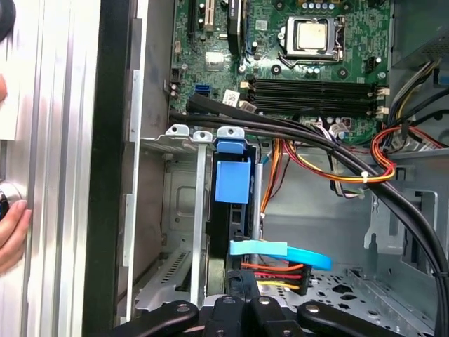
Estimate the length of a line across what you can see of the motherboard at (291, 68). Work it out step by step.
Real span ~ 24.4 cm
Edge pixels: (172, 65), (387, 72)
Span in pixels = sqrt((387 - 172)**2 + (72 - 65)**2) = 215 px
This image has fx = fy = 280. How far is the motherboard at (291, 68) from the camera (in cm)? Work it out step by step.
Distance = focal length * real span / span in pixels = 280 * 24.4 / 215 = 31.8 cm
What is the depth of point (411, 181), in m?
0.26
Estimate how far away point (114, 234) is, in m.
0.16
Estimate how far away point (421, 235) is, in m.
0.20
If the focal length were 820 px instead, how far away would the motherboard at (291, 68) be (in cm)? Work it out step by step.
Distance = focal length * real span / span in pixels = 820 * 24.4 / 215 = 93.1 cm
